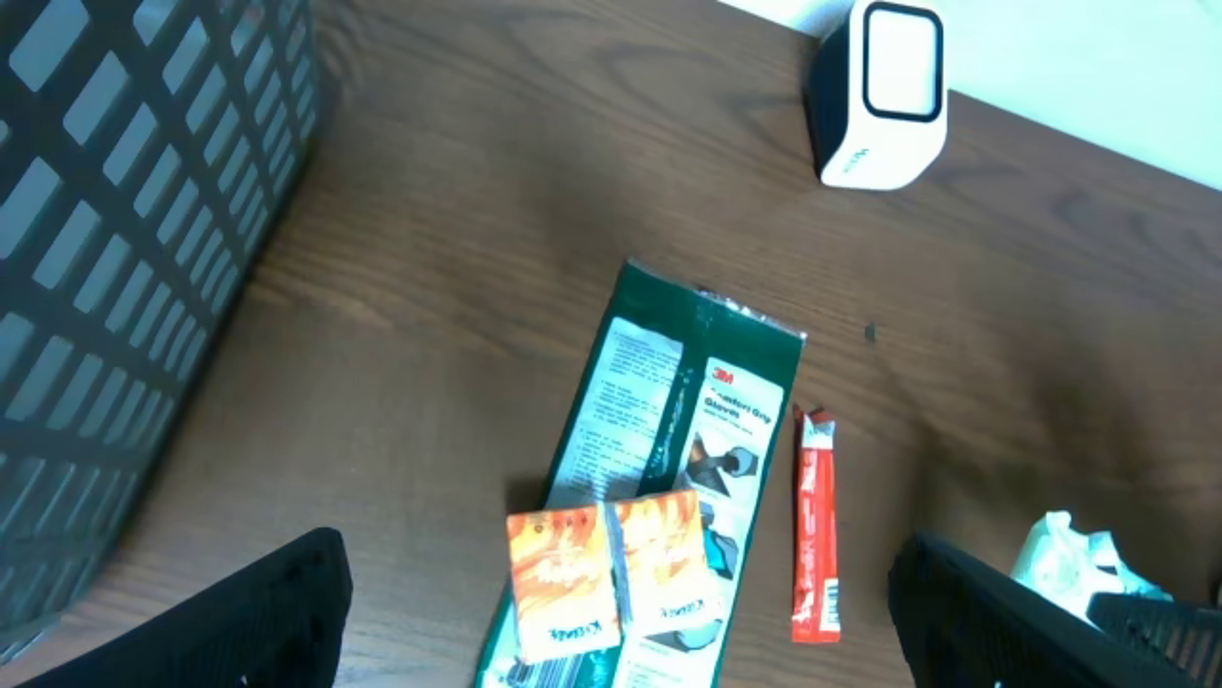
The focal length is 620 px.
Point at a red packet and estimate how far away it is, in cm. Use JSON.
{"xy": [816, 580], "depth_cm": 39.8}
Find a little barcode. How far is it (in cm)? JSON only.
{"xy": [829, 614], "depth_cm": 39.7}
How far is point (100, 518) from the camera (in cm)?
28.4
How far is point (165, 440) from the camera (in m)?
0.33
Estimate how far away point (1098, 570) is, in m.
0.31
